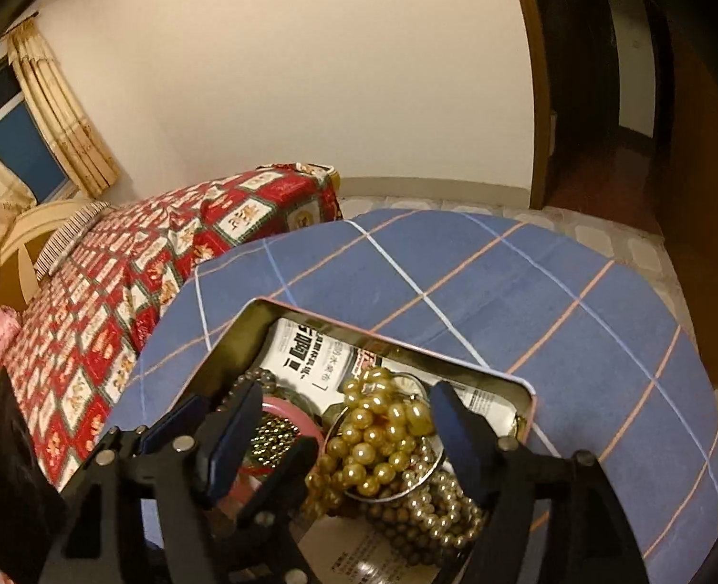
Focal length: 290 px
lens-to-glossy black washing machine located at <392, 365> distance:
not in view
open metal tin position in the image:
<251, 328>
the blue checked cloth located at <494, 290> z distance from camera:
20 cm
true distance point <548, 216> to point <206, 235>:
133 cm
